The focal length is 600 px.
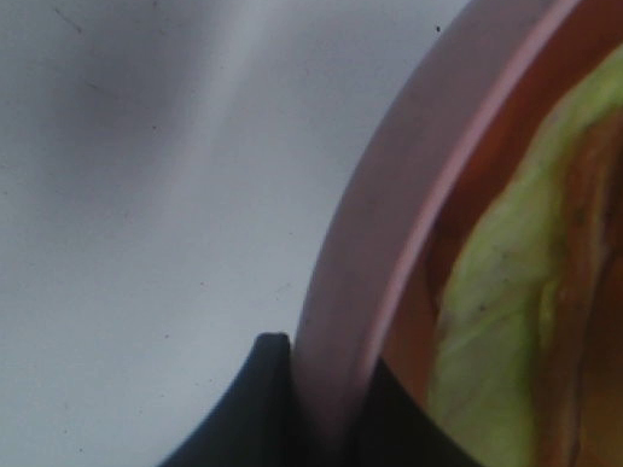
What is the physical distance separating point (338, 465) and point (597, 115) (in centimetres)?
7.4

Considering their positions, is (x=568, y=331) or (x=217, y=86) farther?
(x=217, y=86)

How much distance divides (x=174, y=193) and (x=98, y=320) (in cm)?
6.1

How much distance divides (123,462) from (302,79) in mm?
192

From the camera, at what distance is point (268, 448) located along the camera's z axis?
78mm

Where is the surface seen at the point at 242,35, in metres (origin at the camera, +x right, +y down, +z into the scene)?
(-0.030, -0.085, 0.256)

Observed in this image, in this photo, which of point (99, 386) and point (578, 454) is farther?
point (99, 386)

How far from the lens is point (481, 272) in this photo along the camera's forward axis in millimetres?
111

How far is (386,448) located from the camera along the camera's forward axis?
0.253 feet

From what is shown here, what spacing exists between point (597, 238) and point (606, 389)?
3.2 cm

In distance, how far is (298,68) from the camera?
27.6 cm

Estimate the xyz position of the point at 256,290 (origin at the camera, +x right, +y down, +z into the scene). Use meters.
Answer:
(-0.027, 0.028, 0.294)

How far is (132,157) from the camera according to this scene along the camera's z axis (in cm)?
24.1

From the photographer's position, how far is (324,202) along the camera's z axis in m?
0.304

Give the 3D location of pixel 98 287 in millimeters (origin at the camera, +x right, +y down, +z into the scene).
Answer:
(-87, 22, 246)

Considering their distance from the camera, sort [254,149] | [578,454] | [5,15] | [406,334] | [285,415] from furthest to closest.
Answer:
[254,149]
[5,15]
[578,454]
[406,334]
[285,415]

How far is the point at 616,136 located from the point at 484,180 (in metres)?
0.026

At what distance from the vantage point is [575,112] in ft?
0.343

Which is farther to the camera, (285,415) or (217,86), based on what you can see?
(217,86)

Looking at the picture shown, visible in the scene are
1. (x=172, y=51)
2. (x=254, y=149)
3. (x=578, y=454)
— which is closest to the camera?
(x=578, y=454)

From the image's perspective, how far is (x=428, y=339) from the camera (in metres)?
0.116

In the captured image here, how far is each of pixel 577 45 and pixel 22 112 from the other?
0.184 meters

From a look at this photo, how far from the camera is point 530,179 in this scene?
10.5 cm
